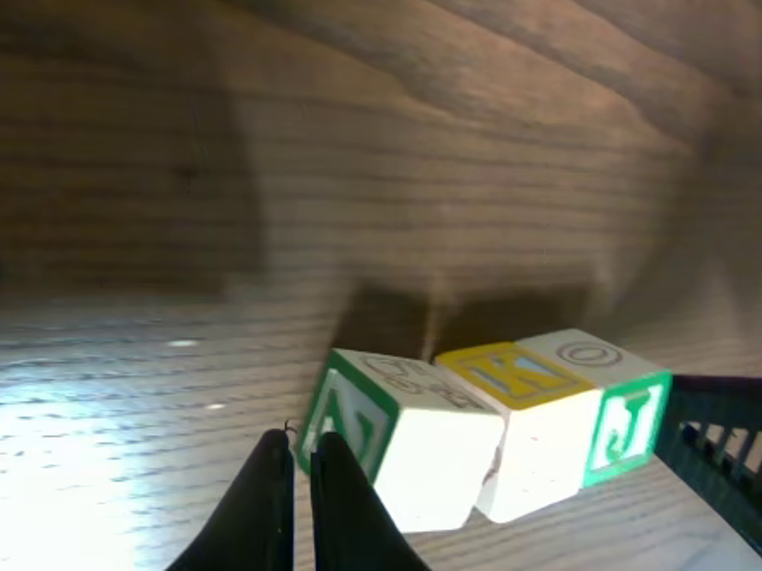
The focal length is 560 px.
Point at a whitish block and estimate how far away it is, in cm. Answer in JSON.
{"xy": [419, 431], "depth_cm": 11.0}
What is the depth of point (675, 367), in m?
0.209
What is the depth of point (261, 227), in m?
0.117
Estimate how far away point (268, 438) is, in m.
0.089
